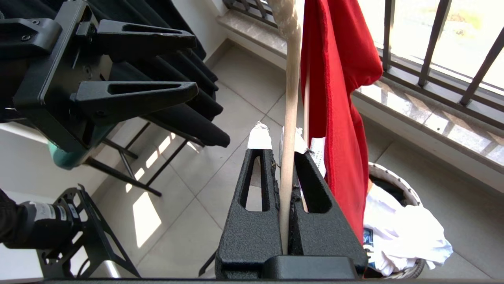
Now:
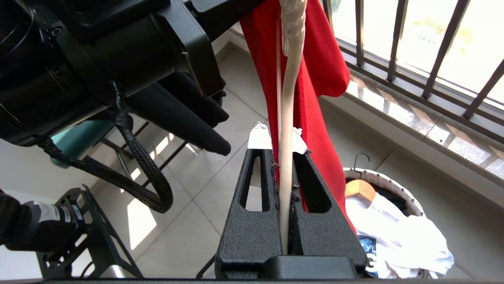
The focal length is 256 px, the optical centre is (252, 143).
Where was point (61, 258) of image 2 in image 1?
[60, 255]
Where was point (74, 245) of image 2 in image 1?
[71, 242]
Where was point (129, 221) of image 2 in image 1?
[135, 219]
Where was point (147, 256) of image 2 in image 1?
[153, 253]
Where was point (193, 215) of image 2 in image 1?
[196, 212]
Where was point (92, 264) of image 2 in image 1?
[88, 261]
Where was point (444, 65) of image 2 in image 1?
[437, 50]
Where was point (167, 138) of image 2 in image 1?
[169, 137]
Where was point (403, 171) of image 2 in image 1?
[403, 161]
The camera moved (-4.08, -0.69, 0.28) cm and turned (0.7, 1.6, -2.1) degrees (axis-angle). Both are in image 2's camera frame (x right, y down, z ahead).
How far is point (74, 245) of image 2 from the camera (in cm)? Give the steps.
Match in image 1: (71, 242)
Lens distortion: small
Without the rotation = (71, 242) rotated by (-0.7, -1.6, 2.1) degrees = (55, 241)
Disparity in x = 55 − 74 = -19 px
Pixels from centre = 55 − 252 = -197 px
Depth = (focal length × move right − pixels from centre × move ahead) / disparity = (256 × (-4.08) − (-197) × 0.28) / (-19) = (-1044.48 − (-55.16)) / (-19) = -989.32 / (-19) = 52.1 cm
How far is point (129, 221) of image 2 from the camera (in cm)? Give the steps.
Match in image 1: (135, 219)
Lens distortion: small
Without the rotation = (135, 219) rotated by (-0.7, -1.6, 2.1) degrees = (123, 219)
Disparity in x = 123 − 129 = -6 px, too small to triangulate
Depth by eye ≈ 160.2 cm
